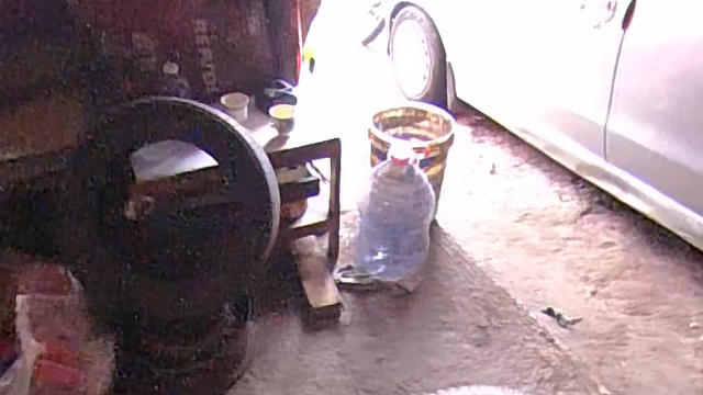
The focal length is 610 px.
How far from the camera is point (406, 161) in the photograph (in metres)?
1.834

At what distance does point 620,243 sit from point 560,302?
1.236ft

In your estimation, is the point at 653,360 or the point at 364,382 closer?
the point at 364,382

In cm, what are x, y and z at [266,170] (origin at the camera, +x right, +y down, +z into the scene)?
(-22.3, -7.0, 160.2)

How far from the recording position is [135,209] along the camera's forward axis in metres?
1.681

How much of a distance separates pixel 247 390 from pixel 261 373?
62 millimetres

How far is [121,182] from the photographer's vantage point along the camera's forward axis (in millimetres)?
1683

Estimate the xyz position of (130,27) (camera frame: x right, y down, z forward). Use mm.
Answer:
(-688, -528, 1905)

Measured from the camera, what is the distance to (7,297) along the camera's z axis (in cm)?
162.9

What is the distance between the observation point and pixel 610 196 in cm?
226.2

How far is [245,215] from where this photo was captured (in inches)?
64.87

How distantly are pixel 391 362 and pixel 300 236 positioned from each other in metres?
0.476

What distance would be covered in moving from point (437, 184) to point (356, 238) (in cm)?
36.2

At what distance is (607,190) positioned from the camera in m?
2.246

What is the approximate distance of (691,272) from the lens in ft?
6.572

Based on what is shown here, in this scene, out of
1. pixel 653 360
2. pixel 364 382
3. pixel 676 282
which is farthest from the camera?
pixel 676 282

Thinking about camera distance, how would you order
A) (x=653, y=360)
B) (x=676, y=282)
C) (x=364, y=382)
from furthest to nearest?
(x=676, y=282) > (x=653, y=360) > (x=364, y=382)

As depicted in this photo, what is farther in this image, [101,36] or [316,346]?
[101,36]

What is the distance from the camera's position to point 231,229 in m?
1.680

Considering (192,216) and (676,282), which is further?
(676,282)

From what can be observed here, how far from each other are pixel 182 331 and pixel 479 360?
0.822 m

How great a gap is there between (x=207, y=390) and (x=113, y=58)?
1054mm

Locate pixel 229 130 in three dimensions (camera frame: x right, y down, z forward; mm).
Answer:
(-309, -171, 1548)
